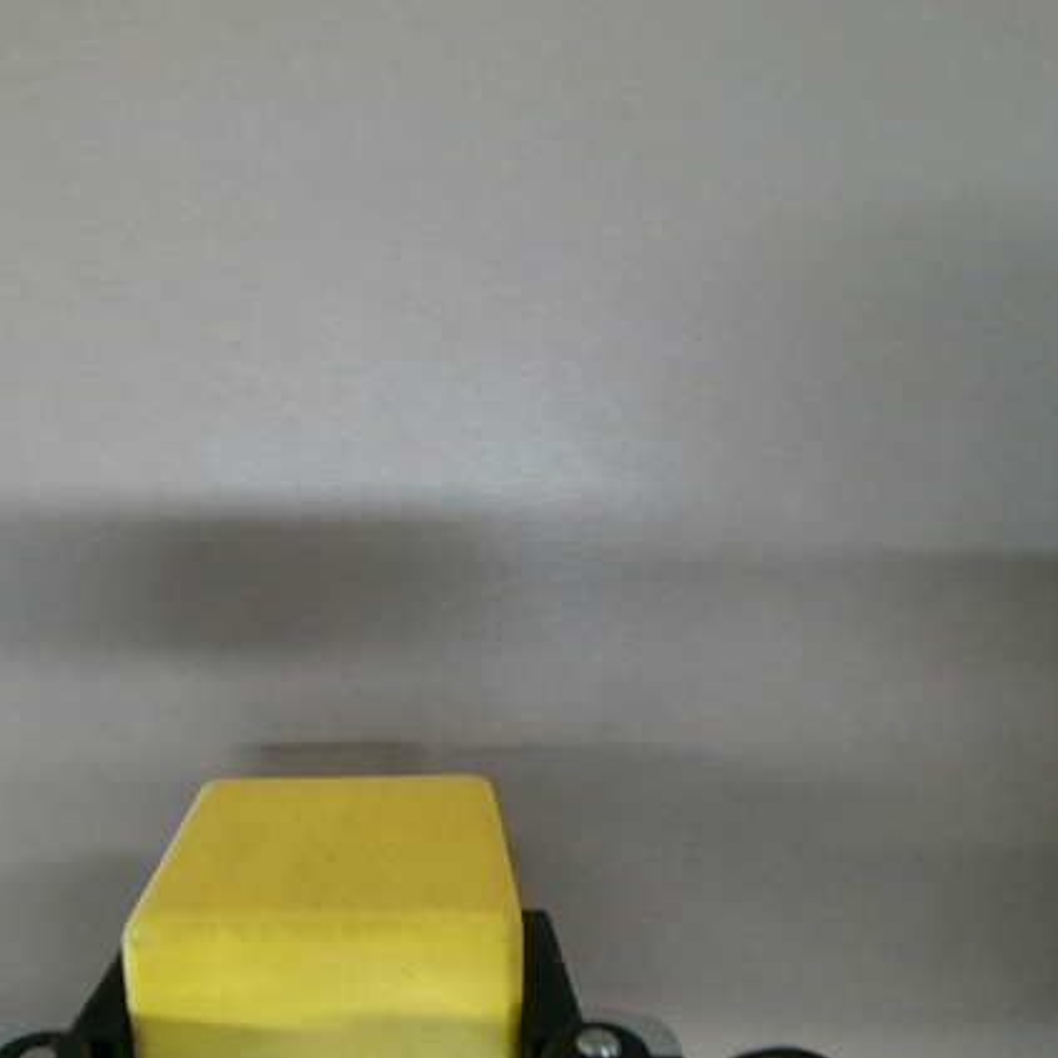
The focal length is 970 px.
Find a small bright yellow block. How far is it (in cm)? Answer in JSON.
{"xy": [327, 941], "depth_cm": 12.0}
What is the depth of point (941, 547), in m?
0.200
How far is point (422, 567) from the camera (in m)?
0.198
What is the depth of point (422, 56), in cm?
19.4
